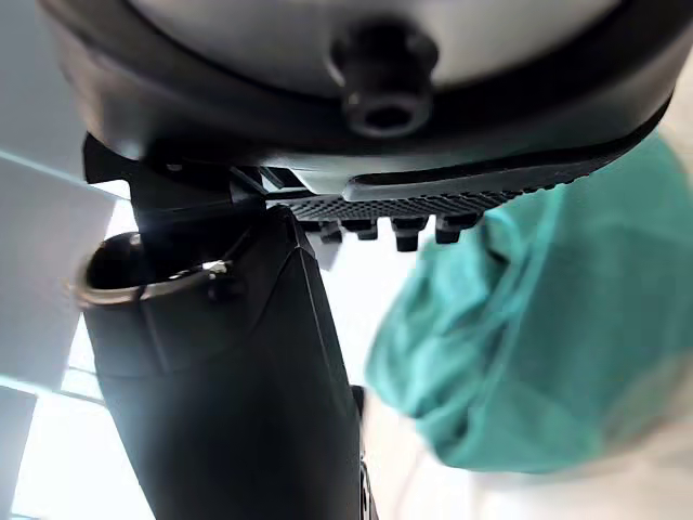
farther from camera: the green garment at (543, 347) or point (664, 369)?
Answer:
green garment at (543, 347)
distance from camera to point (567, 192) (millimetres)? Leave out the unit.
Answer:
170
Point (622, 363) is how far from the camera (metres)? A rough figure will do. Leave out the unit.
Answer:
0.12
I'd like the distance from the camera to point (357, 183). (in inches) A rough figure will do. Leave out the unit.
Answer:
3
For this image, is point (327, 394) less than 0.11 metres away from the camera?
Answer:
yes
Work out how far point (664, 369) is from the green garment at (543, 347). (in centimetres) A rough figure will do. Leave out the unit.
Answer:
4
